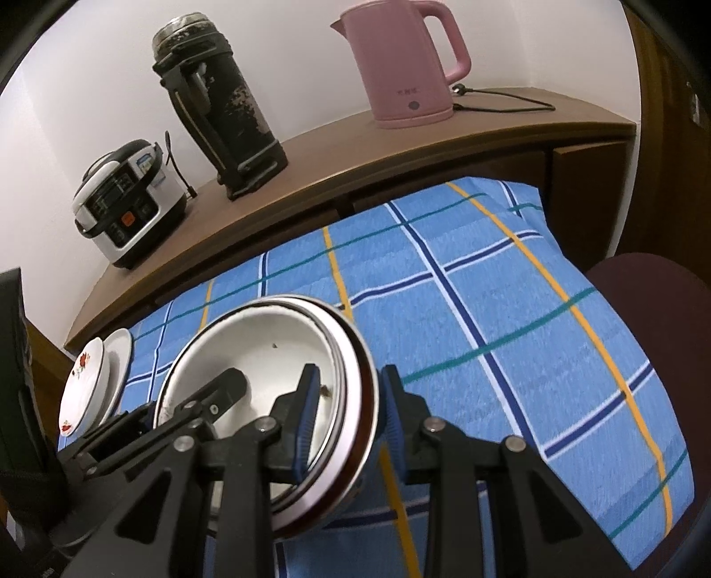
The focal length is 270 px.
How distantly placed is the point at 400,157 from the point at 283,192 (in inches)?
5.93

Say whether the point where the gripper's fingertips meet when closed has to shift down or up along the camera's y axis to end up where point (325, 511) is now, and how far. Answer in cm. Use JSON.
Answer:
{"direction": "down", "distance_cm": 3.2}

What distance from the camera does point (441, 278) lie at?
0.209 metres

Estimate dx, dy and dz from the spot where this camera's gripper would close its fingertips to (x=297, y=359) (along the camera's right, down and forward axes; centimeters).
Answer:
(-2.9, -0.6, 2.2)

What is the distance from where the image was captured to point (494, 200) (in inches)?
9.71

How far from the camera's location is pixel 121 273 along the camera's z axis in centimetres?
43.1

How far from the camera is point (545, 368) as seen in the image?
0.134m

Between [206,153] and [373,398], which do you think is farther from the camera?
[206,153]

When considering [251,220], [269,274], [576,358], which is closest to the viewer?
[576,358]

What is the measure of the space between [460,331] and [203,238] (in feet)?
1.054

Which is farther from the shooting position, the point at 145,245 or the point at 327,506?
the point at 145,245

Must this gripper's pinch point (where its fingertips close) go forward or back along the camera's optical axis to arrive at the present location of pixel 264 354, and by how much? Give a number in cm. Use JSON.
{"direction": "forward", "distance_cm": 2.8}

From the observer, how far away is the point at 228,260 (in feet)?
1.144

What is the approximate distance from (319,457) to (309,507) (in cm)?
1.8

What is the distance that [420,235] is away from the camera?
0.244 meters

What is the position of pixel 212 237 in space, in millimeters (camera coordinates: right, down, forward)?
(-176, -88, 318)

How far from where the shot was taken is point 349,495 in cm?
7.7

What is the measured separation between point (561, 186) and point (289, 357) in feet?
1.615

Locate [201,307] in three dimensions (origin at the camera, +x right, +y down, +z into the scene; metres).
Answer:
(-0.174, 0.003, 0.294)

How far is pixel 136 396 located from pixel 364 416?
305 mm

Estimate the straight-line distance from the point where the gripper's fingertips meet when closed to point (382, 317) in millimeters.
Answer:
83

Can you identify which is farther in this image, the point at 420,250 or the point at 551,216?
the point at 551,216

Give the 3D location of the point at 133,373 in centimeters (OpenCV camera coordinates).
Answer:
(-27.8, 9.0, 26.7)

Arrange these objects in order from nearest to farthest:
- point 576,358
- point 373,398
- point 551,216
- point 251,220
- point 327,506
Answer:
point 327,506 → point 373,398 → point 576,358 → point 251,220 → point 551,216

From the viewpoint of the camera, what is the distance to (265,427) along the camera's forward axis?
0.075m

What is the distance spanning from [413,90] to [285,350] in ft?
1.336

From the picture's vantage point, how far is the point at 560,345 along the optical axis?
5.43 inches
